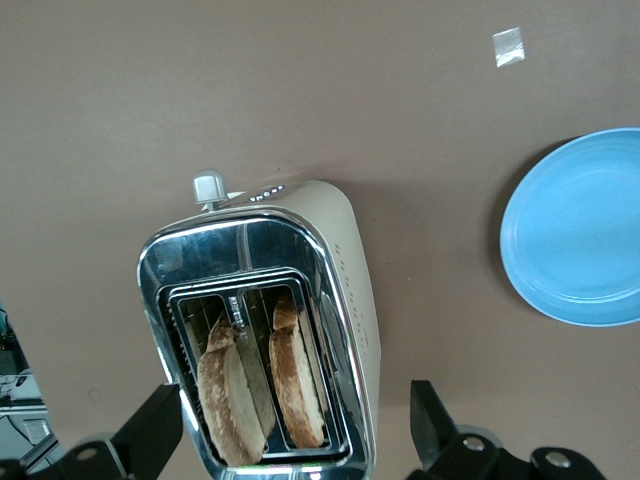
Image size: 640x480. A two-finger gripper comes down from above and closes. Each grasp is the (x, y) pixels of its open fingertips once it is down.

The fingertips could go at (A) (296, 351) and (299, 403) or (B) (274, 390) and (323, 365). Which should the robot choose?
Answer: B

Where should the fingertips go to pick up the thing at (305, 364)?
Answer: [[271, 380], [328, 377]]

